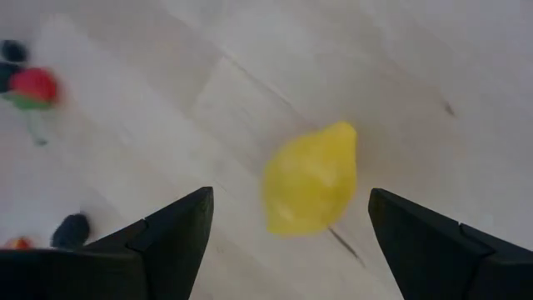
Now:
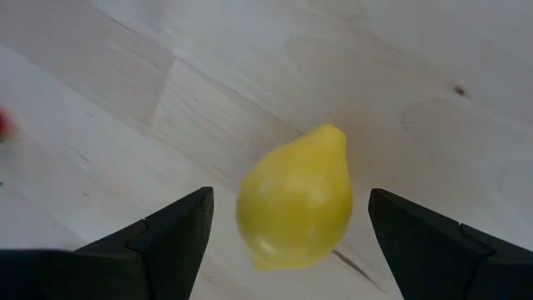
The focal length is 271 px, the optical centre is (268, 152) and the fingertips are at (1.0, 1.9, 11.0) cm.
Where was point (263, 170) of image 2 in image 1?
[284, 154]
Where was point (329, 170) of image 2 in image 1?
[340, 157]
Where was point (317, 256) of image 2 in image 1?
[320, 225]
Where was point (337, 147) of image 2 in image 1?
[349, 141]
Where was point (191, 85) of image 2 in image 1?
[232, 79]
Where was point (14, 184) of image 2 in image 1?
[54, 144]
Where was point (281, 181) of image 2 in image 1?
[299, 164]
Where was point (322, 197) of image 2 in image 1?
[332, 178]
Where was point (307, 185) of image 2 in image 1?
[320, 169]
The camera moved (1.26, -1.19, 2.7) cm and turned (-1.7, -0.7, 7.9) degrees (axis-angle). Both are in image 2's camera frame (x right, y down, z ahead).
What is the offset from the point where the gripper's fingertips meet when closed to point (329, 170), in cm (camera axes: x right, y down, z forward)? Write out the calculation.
In image 1: (340, 157)
Lens distortion: small
Corrected for the turn = (340, 157) rotated by (1.7, 0.7, -7.9) degrees = (343, 139)
Parallax in y = 139 - 170 = -31 px
Pixels from centre = 139 - 152 = -13 px
Depth = (focal length · move down - pixels from centre · move ahead) / parallax = (271 · (-1.19) - (-13) · 2.7) / (-31) = (-322.49 - (-35.1)) / (-31) = -287.39 / (-31) = 9.3 cm
Right of the camera = (x - centre x) · depth / focal length = (329 - 268) · 9.3 / 271 = 2.1 cm
Down from the camera = (y - centre y) · depth / focal length = (170 - 152) · 9.3 / 271 = 0.6 cm
From the fingertips = (right, down, depth) - fingertips = (2.1, 0.6, 9.3) - (1.0, 1.9, 11.0) = (1.1, -1.3, -1.7) cm
Would closing now pinch that exact spot? maybe
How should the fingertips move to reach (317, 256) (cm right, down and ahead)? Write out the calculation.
In image 1: (320, 225)
Lens distortion: small
Corrected for the turn = (320, 225) rotated by (1.7, 0.7, -7.9) degrees = (332, 209)
Parallax in y = 209 - 256 = -47 px
Pixels from centre = 209 - 152 = 57 px
Depth = (focal length · move down - pixels from centre · move ahead) / parallax = (271 · (-1.19) - 57 · 2.7) / (-47) = (-322.49 - 153.9) / (-47) = -476.39 / (-47) = 10.1 cm
Right of the camera = (x - centre x) · depth / focal length = (317 - 268) · 10.1 / 271 = 1.8 cm
Down from the camera = (y - centre y) · depth / focal length = (256 - 152) · 10.1 / 271 = 3.9 cm
From the fingertips = (right, down, depth) - fingertips = (1.8, 3.9, 10.1) - (1.0, 1.9, 11.0) = (0.8, 2.0, -0.9) cm
Would closing now pinch that exact spot? maybe
